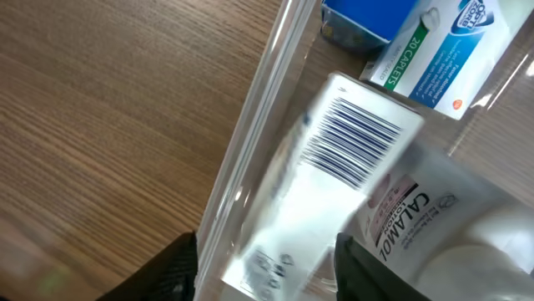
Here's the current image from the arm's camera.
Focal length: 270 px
### left or right of the gripper, the white Panadol box near 435,65?
Right.

### From the fingertips, how far forward (along the gripper axis) is the white Panadol box near 435,65?
2.4 inches.

### Quick one: in the hand's frame, is the white Panadol box near 435,65 up or down from the tool line, and how far?
2.1 inches up.

